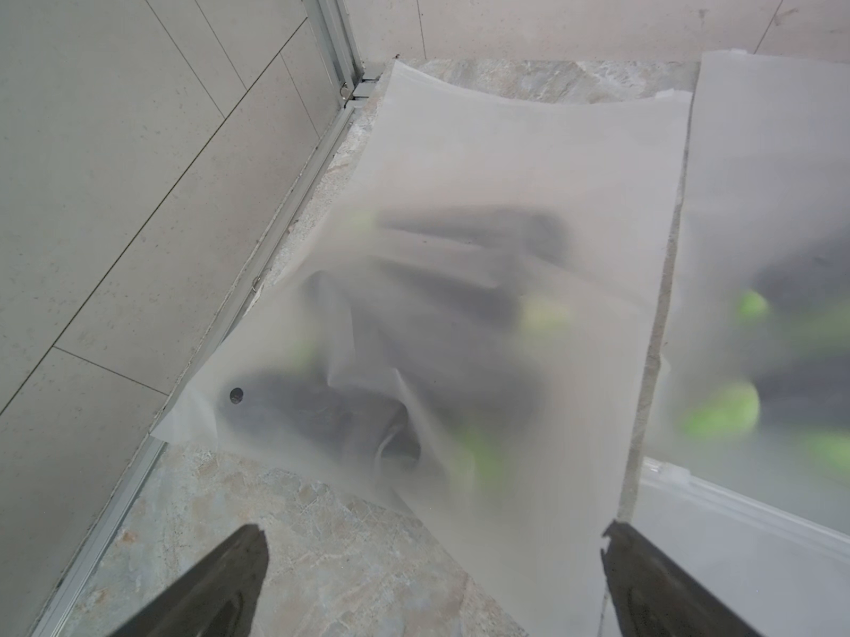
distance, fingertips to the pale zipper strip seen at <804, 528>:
16.9 centimetres
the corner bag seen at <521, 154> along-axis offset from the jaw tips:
23.5 centimetres
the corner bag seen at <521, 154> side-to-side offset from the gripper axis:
6.4 centimetres to the right
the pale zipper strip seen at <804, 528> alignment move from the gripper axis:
15.7 centimetres to the right; 4.9 centimetres down
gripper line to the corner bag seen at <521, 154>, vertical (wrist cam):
8.0 centimetres up
